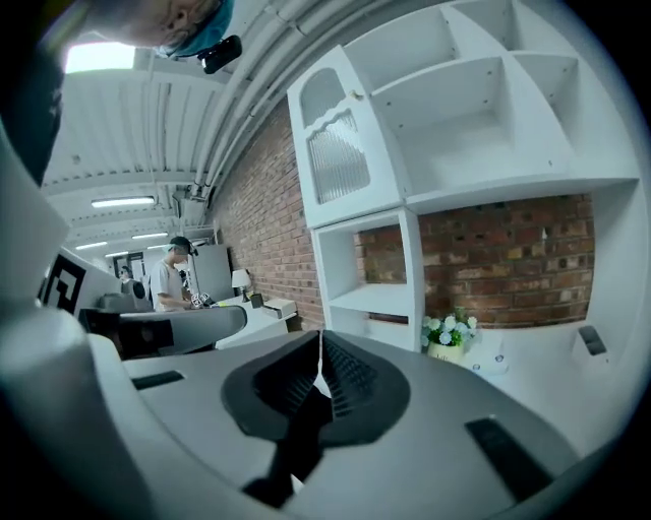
Along the depth axis, the spot at pixel (261,290) lies beyond the spot at pixel (288,150) by 57 centimetres.
Of the spot at pixel (188,197) and the spot at pixel (335,245), the one sitting further away is the spot at pixel (188,197).
The distance separating the spot at pixel (361,289) and the spot at pixel (261,290) is roughly 129 centimetres.
The depth of the spot at pixel (361,289) is 58 centimetres.
The spot at pixel (265,190) and the spot at pixel (288,150) are 41 centimetres apart.
Looking through the camera, the spot at pixel (316,296) is about 100 centimetres away.
